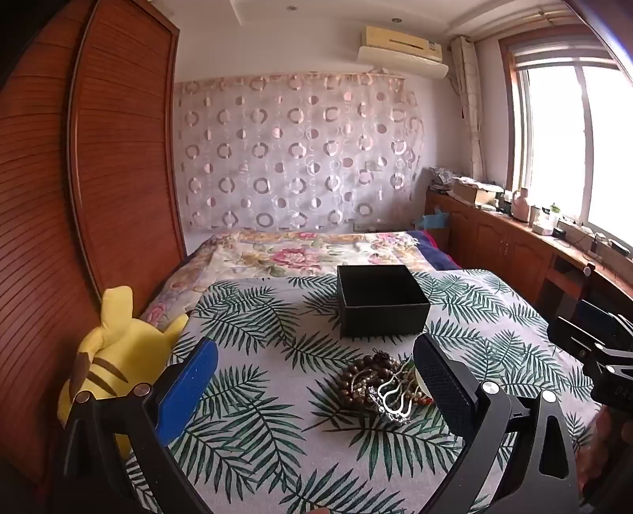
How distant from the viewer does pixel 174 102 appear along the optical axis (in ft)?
5.189

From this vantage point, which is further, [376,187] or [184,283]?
[376,187]

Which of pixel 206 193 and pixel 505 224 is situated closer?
pixel 505 224

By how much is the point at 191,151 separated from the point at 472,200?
8.006 feet

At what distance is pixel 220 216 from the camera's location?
213.6 cm

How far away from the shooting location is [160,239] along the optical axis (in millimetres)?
1041

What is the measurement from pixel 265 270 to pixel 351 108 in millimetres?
1677

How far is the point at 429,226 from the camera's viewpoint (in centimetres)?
186.7

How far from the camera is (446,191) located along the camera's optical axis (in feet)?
6.417

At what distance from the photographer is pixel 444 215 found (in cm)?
186.2

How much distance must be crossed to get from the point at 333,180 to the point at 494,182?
1517 millimetres

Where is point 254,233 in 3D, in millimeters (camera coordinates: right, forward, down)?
(-392, 1521, -229)

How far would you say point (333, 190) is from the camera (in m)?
2.144

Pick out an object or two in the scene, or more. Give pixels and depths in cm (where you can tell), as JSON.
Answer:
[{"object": "window", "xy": [574, 150]}, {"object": "yellow plush toy", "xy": [115, 356], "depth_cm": 38.1}, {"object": "wooden wardrobe", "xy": [119, 157]}]

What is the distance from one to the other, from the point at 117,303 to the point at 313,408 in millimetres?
486

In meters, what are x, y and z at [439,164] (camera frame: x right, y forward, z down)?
(1.256, 2.081, -1.061)

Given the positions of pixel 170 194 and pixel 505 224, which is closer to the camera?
pixel 170 194

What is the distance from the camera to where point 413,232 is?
1598 millimetres
